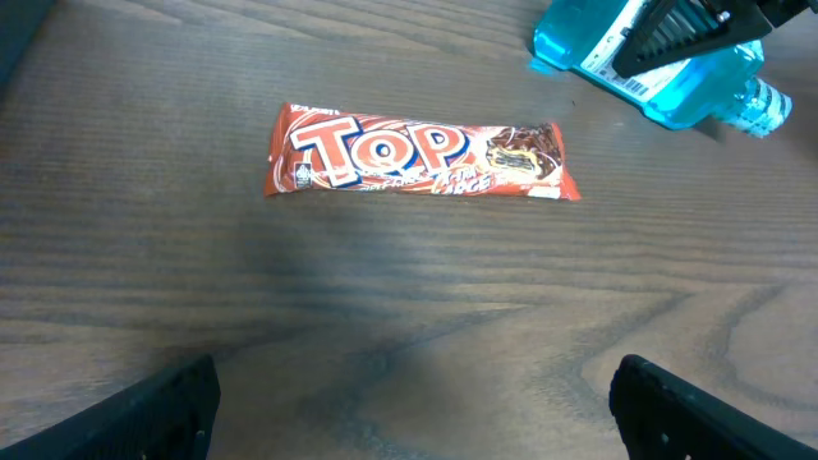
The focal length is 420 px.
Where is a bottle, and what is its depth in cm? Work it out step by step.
Location: (706, 84)
Endpoints: (541, 20), (788, 112)
Span in pixels = √((788 − 541)² + (112 − 20)²) = 264 px
Physical span ≈ 18.2 cm
Distance = focal length × physical span ÷ span in pixels = 420 × 18.2 ÷ 264 = 29.0 cm
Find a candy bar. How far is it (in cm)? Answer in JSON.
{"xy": [339, 151], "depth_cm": 20.7}
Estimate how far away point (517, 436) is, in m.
0.184
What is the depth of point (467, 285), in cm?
21.1
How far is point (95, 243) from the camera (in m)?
0.174
